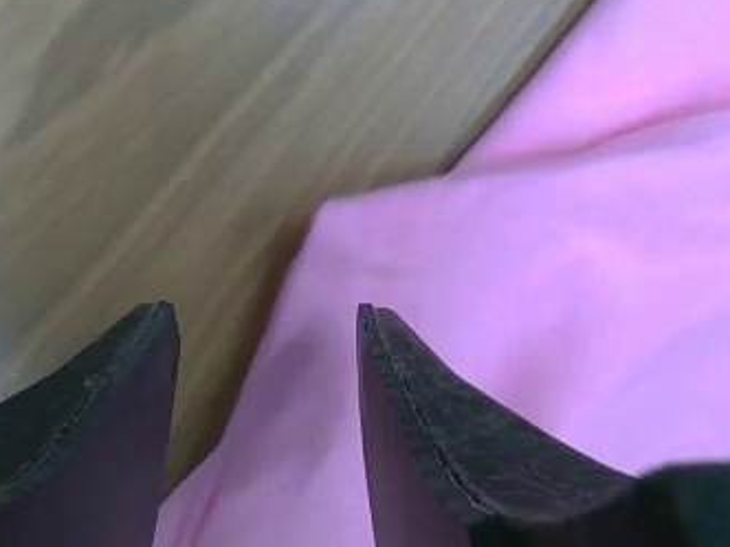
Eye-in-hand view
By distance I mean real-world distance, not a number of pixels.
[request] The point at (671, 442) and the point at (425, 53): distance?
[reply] 9.9 cm
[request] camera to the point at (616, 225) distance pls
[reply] 18.2 cm
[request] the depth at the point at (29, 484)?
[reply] 7.3 cm
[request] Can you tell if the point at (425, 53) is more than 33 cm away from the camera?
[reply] No
